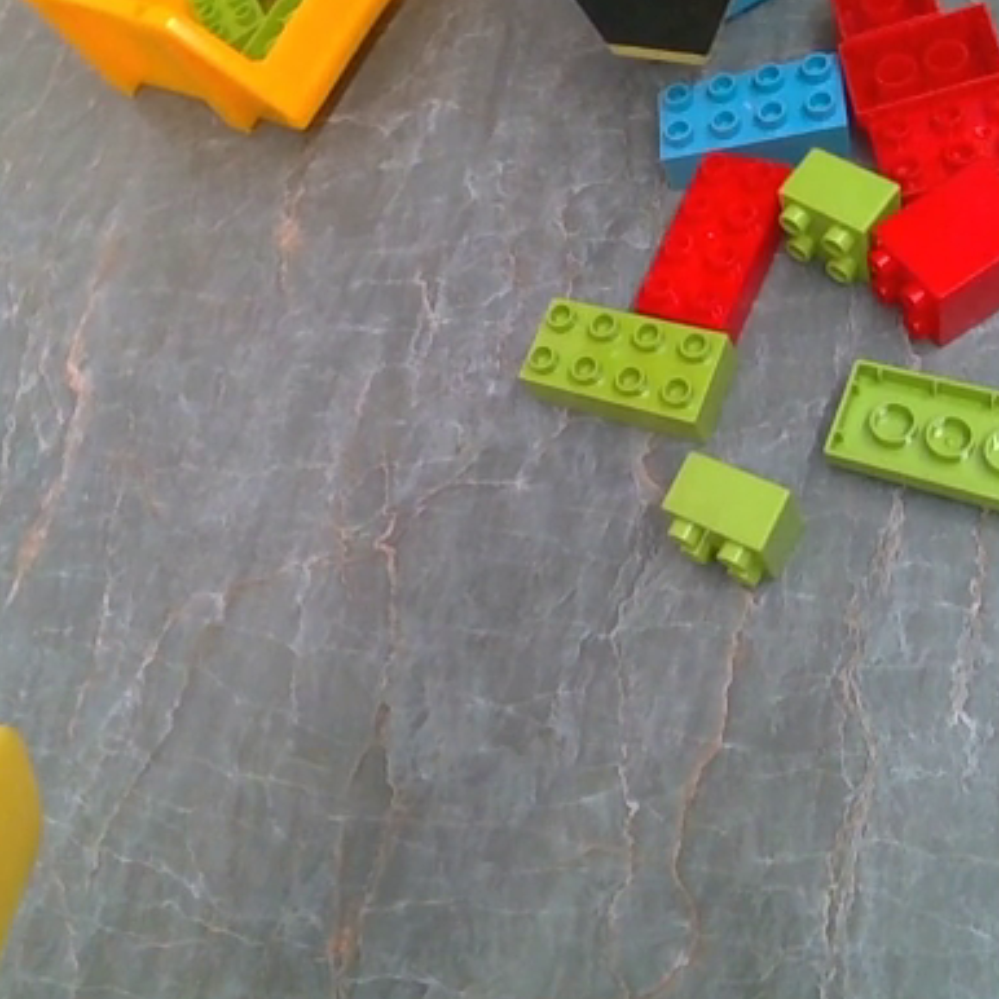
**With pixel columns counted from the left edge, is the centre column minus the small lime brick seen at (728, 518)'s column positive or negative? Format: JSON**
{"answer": "negative"}

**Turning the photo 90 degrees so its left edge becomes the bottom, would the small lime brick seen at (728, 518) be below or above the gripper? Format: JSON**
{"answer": "above"}

